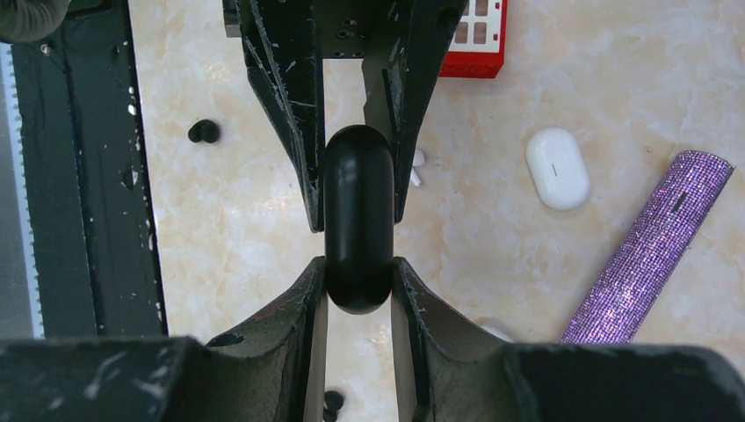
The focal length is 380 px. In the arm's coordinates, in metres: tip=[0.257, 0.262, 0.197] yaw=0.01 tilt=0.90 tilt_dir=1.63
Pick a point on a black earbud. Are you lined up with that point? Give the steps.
Black earbud: pixel (204, 133)
Where the gripper would land if lowered vertically: (362, 266)
Gap right in the picture ≈ -0.156 m
Gap up in the picture ≈ 0.097 m
Picture right, in the arm's axes = (cos(yaw), sin(yaw)) = (cos(0.01), sin(0.01)) = (1.000, 0.010)
Picture up, in the arm's axes = (-sin(yaw), cos(yaw)) = (-0.010, 1.000)
Move = gap right * picture right + gap up * picture up = -0.156 * (1.000, 0.010) + 0.097 * (-0.010, 1.000) = (-0.157, 0.095) m
Goal = tip + move = (0.257, 0.262) + (-0.157, 0.095) = (0.100, 0.357) m
Distance to move = sqrt((-0.157)^2 + 0.095^2) = 0.184 m
Lined up (within 0.02 m)? 0.184 >= 0.02, so no
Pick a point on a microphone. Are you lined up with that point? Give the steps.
Microphone: pixel (650, 251)
Where the gripper would land if lowered vertically: (362, 266)
Gap right in the picture ≈ 0.202 m
Gap up in the picture ≈ -0.002 m
Picture right, in the arm's axes = (cos(yaw), sin(yaw)) = (cos(0.01), sin(0.01)) = (1.000, 0.010)
Picture up, in the arm's axes = (-sin(yaw), cos(yaw)) = (-0.010, 1.000)
Move = gap right * picture right + gap up * picture up = 0.202 * (1.000, 0.010) + (-0.002) * (-0.010, 1.000) = (0.202, 0.000) m
Goal = tip + move = (0.257, 0.262) + (0.202, 0.000) = (0.459, 0.262) m
Distance to move = sqrt(0.202^2 + 0.000^2) = 0.202 m
Lined up (within 0.02 m)? 0.202 >= 0.02, so no
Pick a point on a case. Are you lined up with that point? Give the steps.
Case: pixel (556, 167)
Where the gripper would land if lowered vertically: (362, 266)
Gap right in the picture ≈ 0.140 m
Gap up in the picture ≈ 0.062 m
Picture right, in the arm's axes = (cos(yaw), sin(yaw)) = (cos(0.01), sin(0.01)) = (1.000, 0.010)
Picture up, in the arm's axes = (-sin(yaw), cos(yaw)) = (-0.010, 1.000)
Move = gap right * picture right + gap up * picture up = 0.140 * (1.000, 0.010) + 0.062 * (-0.010, 1.000) = (0.139, 0.063) m
Goal = tip + move = (0.257, 0.262) + (0.139, 0.063) = (0.396, 0.325) m
Distance to move = sqrt(0.139^2 + 0.063^2) = 0.153 m
Lined up (within 0.02 m)? 0.153 >= 0.02, so no
